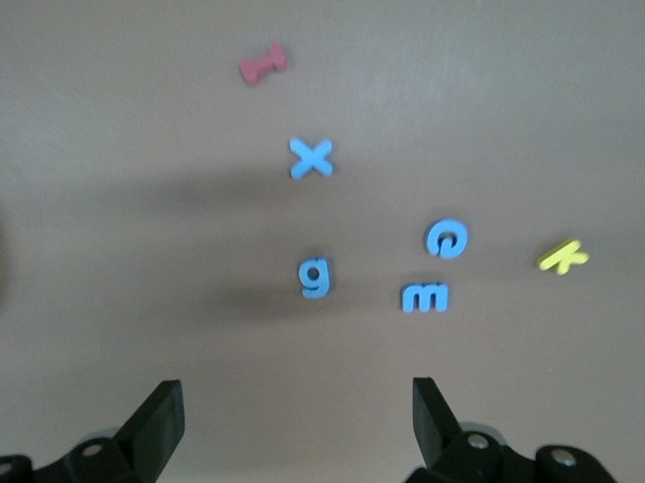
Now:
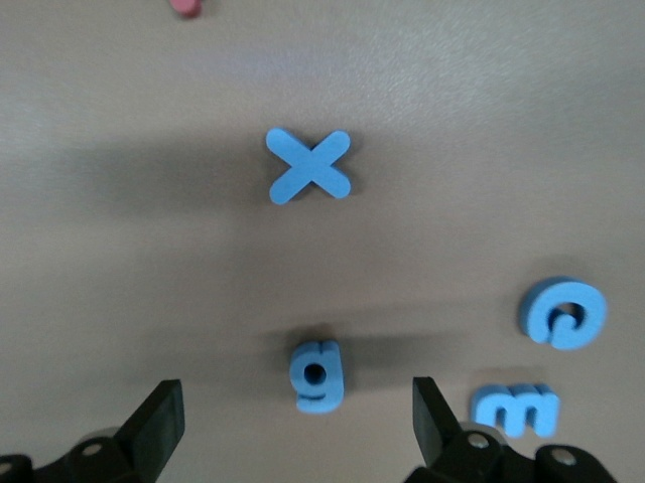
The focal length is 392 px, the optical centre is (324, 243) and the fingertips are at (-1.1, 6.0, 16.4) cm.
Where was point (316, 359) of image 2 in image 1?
[314, 265]
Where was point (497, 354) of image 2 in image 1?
[413, 264]
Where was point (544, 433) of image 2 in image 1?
[441, 308]
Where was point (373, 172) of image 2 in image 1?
[344, 162]
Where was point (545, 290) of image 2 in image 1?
[435, 225]
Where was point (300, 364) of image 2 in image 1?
[305, 268]
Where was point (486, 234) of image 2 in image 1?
[404, 196]
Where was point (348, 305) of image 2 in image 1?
[331, 236]
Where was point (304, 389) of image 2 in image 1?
[306, 283]
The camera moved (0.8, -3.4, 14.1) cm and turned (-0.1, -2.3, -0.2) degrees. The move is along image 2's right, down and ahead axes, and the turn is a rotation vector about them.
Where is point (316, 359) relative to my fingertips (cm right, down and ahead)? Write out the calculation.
Match in image 1: (314, 265)
Lens distortion: small
Without the rotation = (314, 265) rotated by (0.1, 2.3, 0.2) degrees = (330, 264)
Disparity in y = 264 - 359 = -95 px
Pixels from centre = 264 - 243 = 21 px
Depth = (focal length × move down - pixels from centre × move ahead) / disparity = (392 × (-3.4) - 21 × 14.1) / (-95) = (-1332.8 - 296.1) / (-95) = -1628.9 / (-95) = 17.1 cm
Right of the camera = (x - centre x) × depth / focal length = (316 - 324) × 17.1 / 392 = -0.3 cm
Down from the camera = (y - centre y) × depth / focal length = (359 - 243) × 17.1 / 392 = 5.1 cm
From the fingertips = (right, down, depth) - fingertips = (-0.3, 5.1, 17.1) - (-1.1, 6.0, 16.4) = (0.8, -0.9, 0.7) cm
Would closing now pinch that exact spot? maybe
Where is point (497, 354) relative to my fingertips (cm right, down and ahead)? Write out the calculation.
Match in image 1: (413, 264)
Lens distortion: small
Without the rotation = (413, 264) rotated by (0.1, 2.3, 0.2) degrees = (430, 264)
Disparity in y = 264 - 354 = -90 px
Pixels from centre = 264 - 243 = 21 px
Depth = (focal length × move down - pixels from centre × move ahead) / disparity = (392 × (-3.4) - 21 × 14.1) / (-90) = (-1332.8 - 296.1) / (-90) = -1628.9 / (-90) = 18.1 cm
Right of the camera = (x - centre x) × depth / focal length = (497 - 324) × 18.1 / 392 = 8.0 cm
Down from the camera = (y - centre y) × depth / focal length = (354 - 243) × 18.1 / 392 = 5.1 cm
From the fingertips = (right, down, depth) - fingertips = (8.0, 5.1, 18.1) - (-1.1, 6.0, 16.4) = (9.1, -0.9, 1.7) cm
Would closing now pinch that exact spot? no
